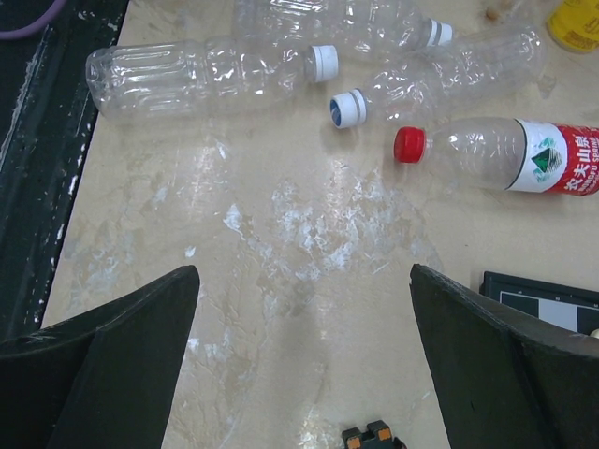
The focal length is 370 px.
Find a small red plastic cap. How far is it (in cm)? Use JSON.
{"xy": [410, 139], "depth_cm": 31.9}
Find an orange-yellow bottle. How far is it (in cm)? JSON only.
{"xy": [573, 25], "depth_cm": 39.3}
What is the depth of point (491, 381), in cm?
8.6
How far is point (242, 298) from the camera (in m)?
0.32
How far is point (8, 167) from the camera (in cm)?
31.7
